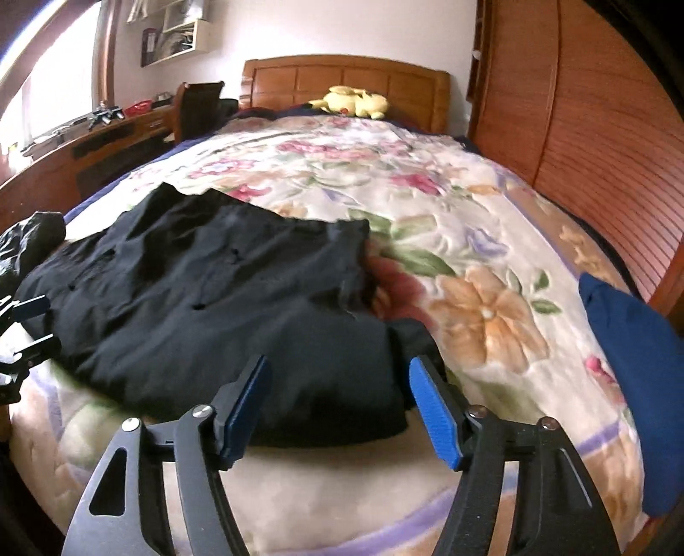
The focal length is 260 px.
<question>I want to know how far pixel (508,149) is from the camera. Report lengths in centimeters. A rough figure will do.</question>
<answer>approximately 87 cm</answer>
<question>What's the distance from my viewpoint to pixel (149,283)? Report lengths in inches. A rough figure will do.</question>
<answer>approximately 8 in</answer>
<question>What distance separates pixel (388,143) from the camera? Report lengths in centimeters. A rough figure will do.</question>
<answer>approximately 97 cm</answer>
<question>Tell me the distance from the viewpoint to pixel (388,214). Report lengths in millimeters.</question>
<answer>approximately 418 mm</answer>
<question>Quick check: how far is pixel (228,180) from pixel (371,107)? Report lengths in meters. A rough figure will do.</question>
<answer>approximately 1.13 m</answer>
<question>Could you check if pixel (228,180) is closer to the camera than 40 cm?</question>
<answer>no</answer>
